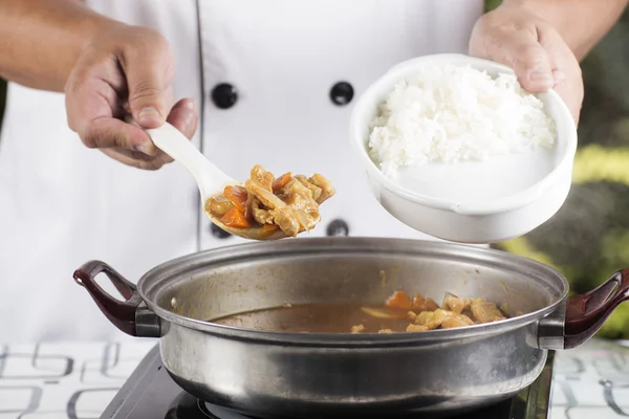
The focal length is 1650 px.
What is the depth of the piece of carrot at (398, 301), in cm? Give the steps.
Endpoints: (385, 302), (412, 302)
Real span ≈ 2.1 cm
Span in pixels = 412 - 385 = 27 px
Depth = focal length · real span / span in pixels = 1650 · 2.1 / 27 = 128.3 cm
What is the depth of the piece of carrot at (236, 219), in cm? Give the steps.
Endpoints: (220, 218), (249, 225)
Real span ≈ 2.1 cm
Span in pixels = √((249 - 220)² + (225 - 218)²) = 30 px
Depth = focal length · real span / span in pixels = 1650 · 2.1 / 30 = 115.5 cm
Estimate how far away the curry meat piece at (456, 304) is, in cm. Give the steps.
Endpoints: (443, 301), (469, 307)
Real span ≈ 2.0 cm
Span in pixels = √((469 - 443)² + (307 - 301)²) = 27 px
Depth = focal length · real span / span in pixels = 1650 · 2.0 / 27 = 122.2 cm
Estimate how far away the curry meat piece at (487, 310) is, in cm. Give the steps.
Endpoints: (472, 316), (505, 316)
Real span ≈ 2.4 cm
Span in pixels = 505 - 472 = 33 px
Depth = focal length · real span / span in pixels = 1650 · 2.4 / 33 = 120.0 cm
